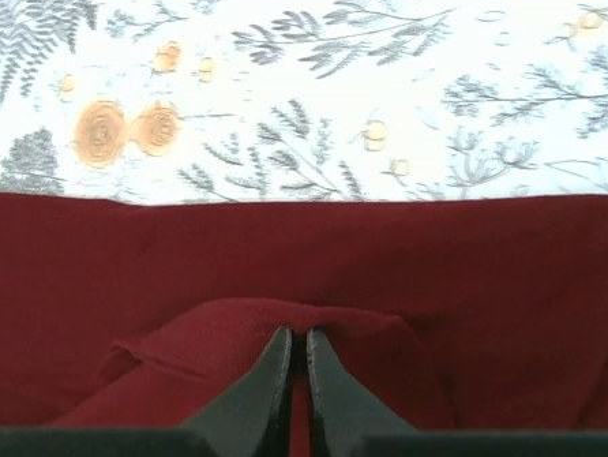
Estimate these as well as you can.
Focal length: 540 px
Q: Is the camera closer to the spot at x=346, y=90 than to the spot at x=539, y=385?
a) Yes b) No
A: b
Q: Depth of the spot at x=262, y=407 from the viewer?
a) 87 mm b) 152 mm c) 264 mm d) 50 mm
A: a
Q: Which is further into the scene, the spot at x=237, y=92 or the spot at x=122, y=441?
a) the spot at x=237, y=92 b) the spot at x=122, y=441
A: a
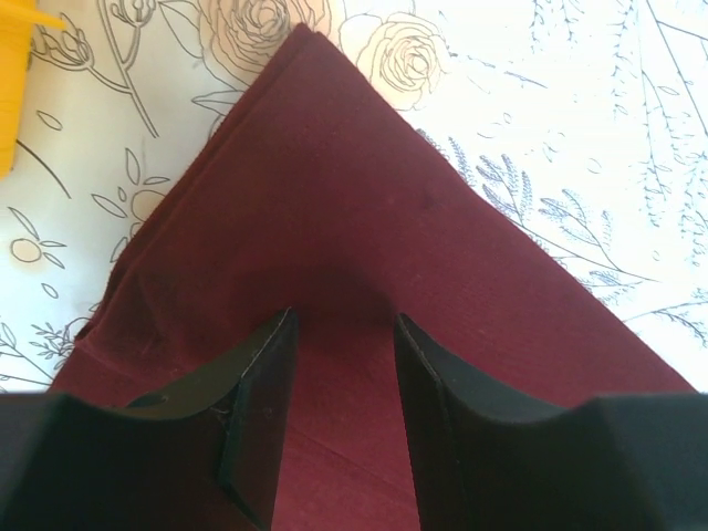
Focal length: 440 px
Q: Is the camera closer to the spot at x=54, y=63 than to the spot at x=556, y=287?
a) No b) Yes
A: b
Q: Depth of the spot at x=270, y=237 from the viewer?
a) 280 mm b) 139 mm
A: b
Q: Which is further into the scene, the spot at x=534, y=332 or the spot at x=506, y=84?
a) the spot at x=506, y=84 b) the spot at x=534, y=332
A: b
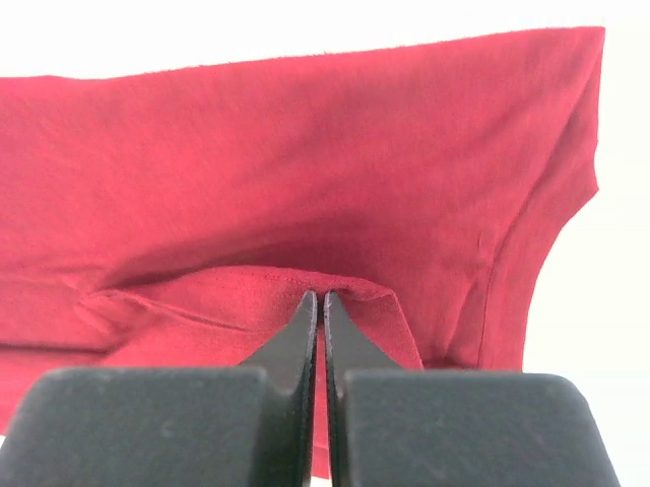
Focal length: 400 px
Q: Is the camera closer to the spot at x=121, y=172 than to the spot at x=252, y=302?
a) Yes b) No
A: b
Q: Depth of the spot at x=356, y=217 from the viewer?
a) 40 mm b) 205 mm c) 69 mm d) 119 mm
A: b
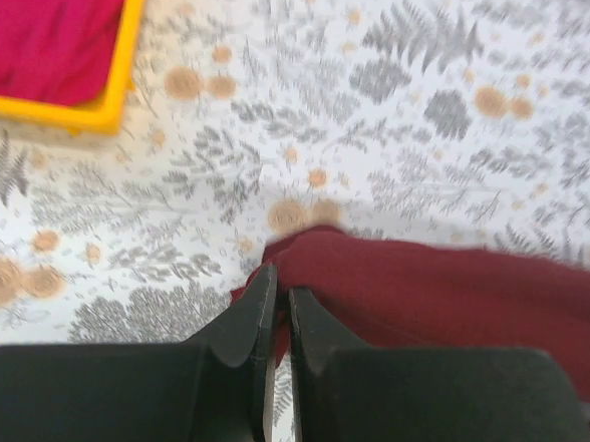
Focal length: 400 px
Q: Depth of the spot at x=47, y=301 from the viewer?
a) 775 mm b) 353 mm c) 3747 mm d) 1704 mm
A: b
